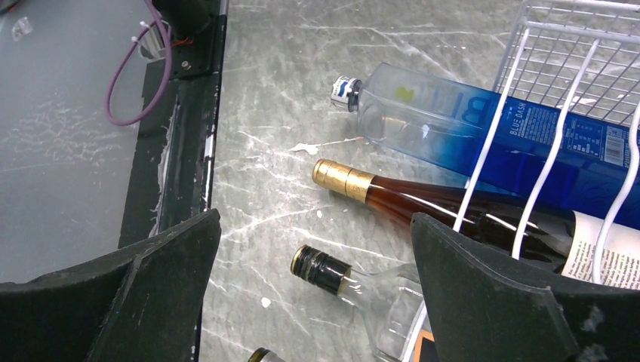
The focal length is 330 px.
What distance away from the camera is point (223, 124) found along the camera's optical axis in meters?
0.436

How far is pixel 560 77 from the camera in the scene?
35.2 cm

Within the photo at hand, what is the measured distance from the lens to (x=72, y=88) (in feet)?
1.747

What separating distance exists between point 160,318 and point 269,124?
33.9 cm

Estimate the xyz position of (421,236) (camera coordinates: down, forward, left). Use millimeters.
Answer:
(23, 131, -38)

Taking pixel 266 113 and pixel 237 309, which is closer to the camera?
pixel 237 309

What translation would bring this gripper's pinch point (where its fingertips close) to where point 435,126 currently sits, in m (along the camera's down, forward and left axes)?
(-0.065, 0.138, -0.102)

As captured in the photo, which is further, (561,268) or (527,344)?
(561,268)

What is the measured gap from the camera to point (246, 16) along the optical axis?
0.504m

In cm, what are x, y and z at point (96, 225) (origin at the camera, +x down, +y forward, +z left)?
(5.9, 41.8, 29.6)

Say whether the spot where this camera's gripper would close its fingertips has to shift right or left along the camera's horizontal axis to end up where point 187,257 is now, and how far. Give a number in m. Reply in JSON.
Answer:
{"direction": "left", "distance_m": 0.044}

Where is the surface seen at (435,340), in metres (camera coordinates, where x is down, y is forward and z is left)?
(0.057, 0.114, -0.039)

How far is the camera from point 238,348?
12.83 inches

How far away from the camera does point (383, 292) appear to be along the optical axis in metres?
0.246

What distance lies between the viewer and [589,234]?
8.78 inches

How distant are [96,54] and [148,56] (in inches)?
4.56

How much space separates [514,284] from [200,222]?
0.353ft

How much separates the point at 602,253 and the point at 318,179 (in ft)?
0.758

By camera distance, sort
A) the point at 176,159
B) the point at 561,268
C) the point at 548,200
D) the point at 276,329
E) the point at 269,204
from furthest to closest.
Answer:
the point at 176,159, the point at 269,204, the point at 276,329, the point at 548,200, the point at 561,268

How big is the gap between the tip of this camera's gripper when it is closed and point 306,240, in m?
0.207

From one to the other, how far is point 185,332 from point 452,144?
0.832ft

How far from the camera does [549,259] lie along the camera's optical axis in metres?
0.227

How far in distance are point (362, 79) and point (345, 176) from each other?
15.5 centimetres

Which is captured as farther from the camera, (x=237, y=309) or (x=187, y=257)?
(x=237, y=309)

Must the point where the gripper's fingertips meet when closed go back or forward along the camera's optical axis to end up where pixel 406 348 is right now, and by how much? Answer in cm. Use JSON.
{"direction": "forward", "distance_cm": 8.0}

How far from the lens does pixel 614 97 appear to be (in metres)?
0.330

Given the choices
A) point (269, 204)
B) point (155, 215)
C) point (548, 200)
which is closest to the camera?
point (548, 200)
